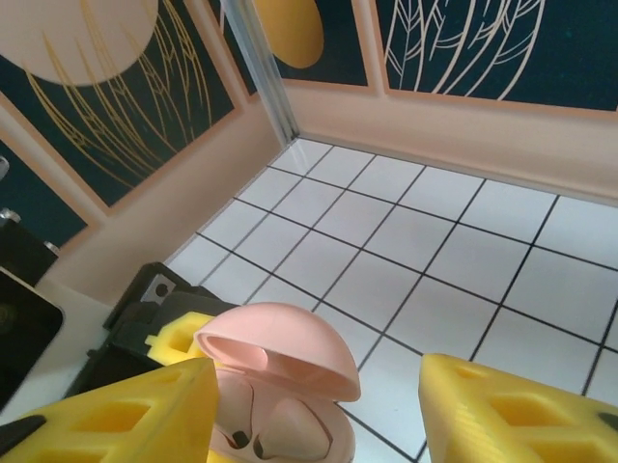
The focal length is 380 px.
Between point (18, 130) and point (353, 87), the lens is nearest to point (18, 130).
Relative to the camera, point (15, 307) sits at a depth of 114 millimetres.
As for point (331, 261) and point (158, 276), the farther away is point (331, 261).
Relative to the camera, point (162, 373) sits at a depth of 81 millimetres.
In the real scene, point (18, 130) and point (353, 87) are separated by 519 millimetres, point to point.
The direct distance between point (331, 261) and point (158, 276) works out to 410 millimetres.
